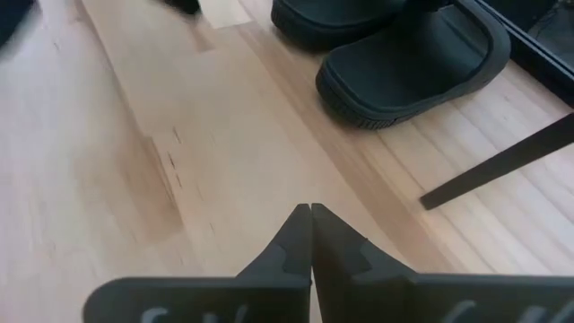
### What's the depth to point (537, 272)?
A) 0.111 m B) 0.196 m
B

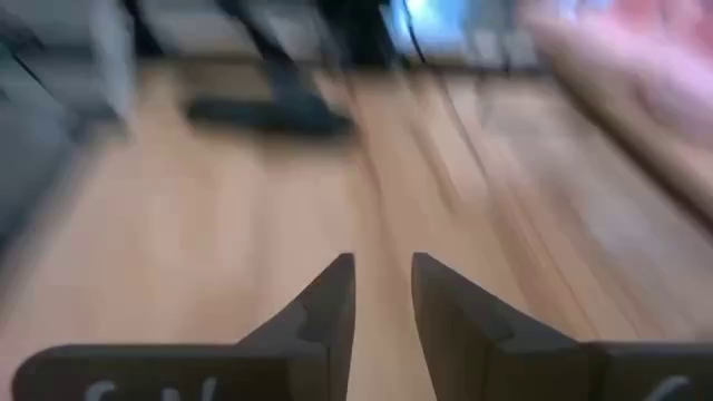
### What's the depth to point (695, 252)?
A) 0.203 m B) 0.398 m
B

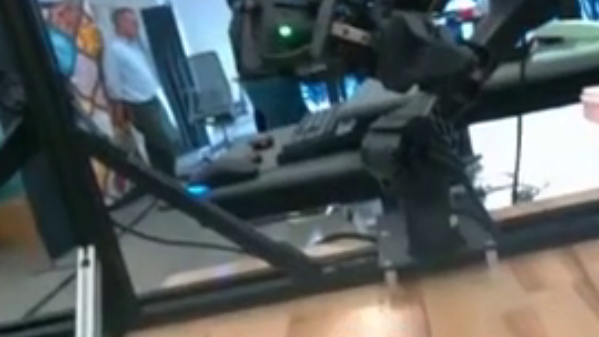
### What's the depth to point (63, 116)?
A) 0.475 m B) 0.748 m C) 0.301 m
B

